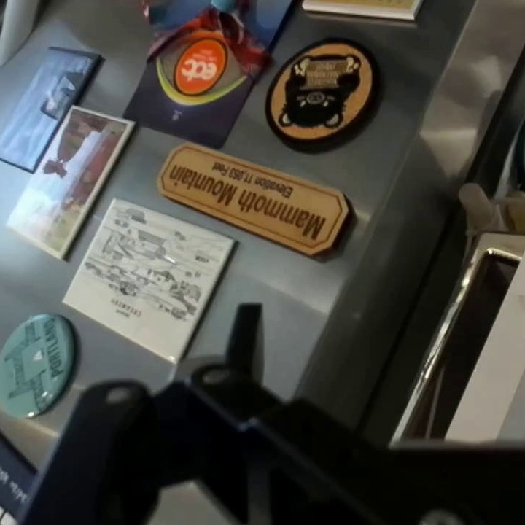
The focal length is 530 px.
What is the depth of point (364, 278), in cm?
23.4
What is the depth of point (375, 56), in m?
0.258
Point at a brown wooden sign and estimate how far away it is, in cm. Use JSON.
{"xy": [254, 198], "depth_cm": 25.1}
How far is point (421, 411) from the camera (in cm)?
26.7
